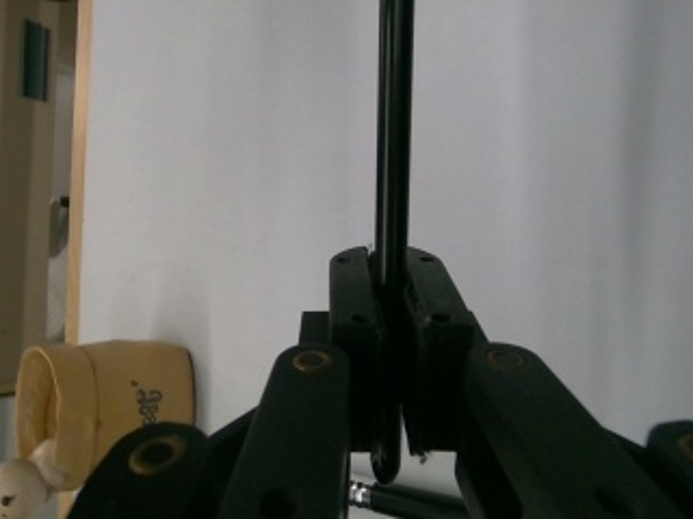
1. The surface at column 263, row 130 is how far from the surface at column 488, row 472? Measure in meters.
Approximately 0.215 metres.
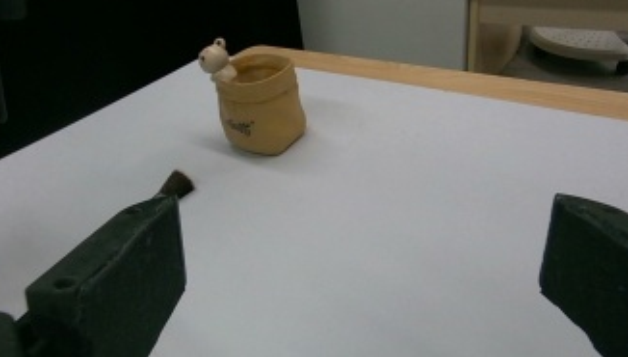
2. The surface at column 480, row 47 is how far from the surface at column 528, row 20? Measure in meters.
Approximately 0.191 metres.
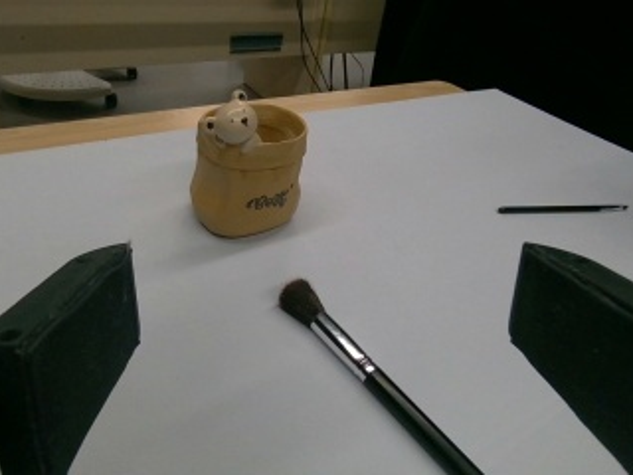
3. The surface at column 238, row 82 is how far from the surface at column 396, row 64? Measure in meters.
Approximately 0.982 metres.
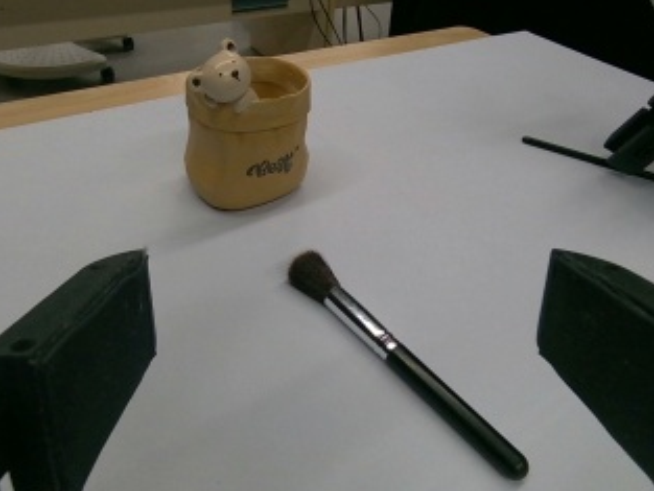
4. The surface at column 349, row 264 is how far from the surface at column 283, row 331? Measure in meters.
Approximately 0.065 metres.
